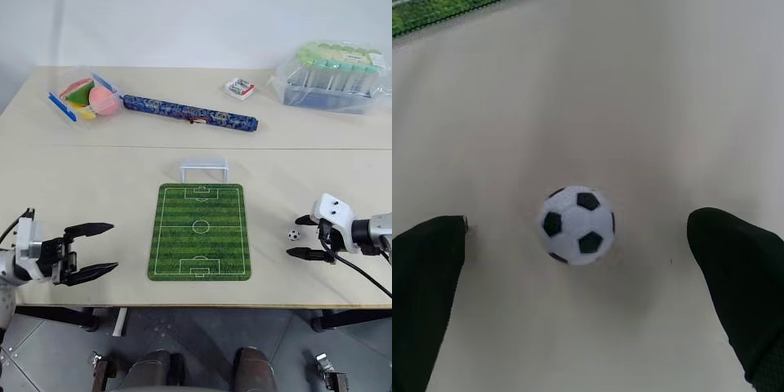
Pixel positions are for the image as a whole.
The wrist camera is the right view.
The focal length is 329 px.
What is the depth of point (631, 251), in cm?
10.0
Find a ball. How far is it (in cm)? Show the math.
Location: (577, 224)
Opposite edges: (536, 225), (615, 225)
Size in the image = 615 - 536 = 79 px
True size ≈ 2.3 cm
Distance = focal length · true size / size in the image = 329 · 2.3 / 79 = 9.6 cm
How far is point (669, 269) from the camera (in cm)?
9.9
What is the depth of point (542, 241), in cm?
9.8
